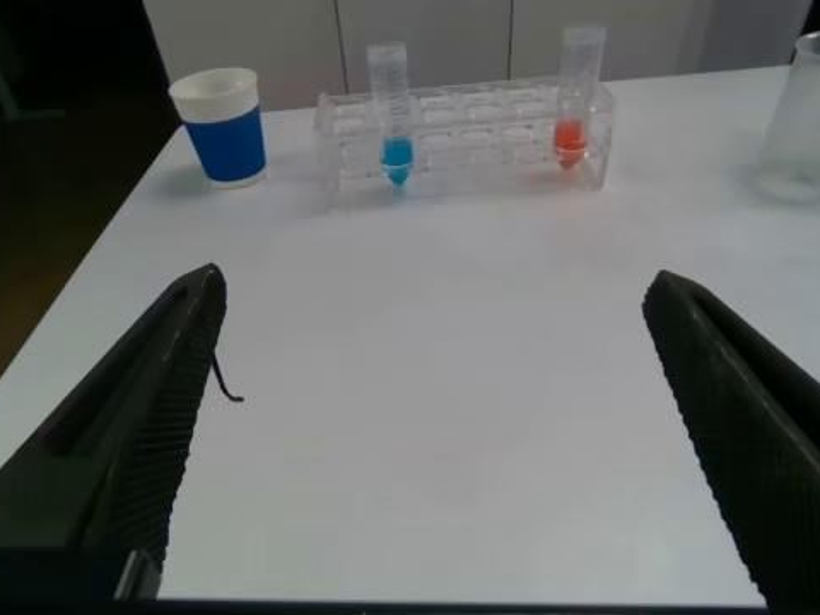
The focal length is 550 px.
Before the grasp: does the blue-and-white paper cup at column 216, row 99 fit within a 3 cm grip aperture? no
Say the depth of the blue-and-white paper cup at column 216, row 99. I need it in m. about 0.47 m
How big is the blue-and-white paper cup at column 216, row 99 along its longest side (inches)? about 4 in
